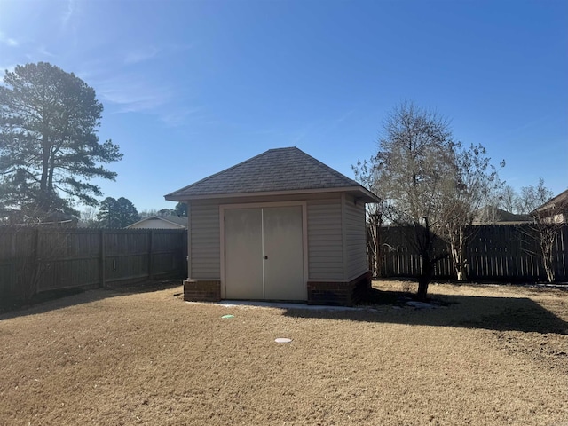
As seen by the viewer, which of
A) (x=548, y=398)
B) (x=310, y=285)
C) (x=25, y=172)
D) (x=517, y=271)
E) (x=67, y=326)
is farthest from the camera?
(x=25, y=172)

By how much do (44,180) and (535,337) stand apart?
22405 millimetres

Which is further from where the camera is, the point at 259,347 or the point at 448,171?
the point at 448,171

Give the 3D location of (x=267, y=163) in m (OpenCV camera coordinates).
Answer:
(-0.41, -1.23, 9.40)

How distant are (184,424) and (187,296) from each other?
18.9ft

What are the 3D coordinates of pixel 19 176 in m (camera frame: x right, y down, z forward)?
(-13.40, -1.87, 19.03)

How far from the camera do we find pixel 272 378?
383 centimetres

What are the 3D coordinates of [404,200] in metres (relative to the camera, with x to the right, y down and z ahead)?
(4.42, -0.47, 13.78)

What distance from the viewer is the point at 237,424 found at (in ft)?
9.75

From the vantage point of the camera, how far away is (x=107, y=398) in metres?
3.45

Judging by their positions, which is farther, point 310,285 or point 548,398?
point 310,285

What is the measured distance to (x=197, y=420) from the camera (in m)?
3.05

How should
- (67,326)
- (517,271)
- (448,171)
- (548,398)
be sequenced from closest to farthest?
(548,398), (67,326), (517,271), (448,171)

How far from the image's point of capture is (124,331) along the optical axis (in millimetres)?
5469

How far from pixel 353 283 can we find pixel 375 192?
6.75 meters

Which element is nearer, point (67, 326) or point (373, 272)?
point (67, 326)

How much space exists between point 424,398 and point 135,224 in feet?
109

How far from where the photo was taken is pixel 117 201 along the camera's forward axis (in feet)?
134

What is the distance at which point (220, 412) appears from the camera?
318 cm

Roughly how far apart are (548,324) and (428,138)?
9875 millimetres

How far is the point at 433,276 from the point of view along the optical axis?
12383mm

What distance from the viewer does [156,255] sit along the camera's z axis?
44.6 ft

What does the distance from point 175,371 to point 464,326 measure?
4545mm
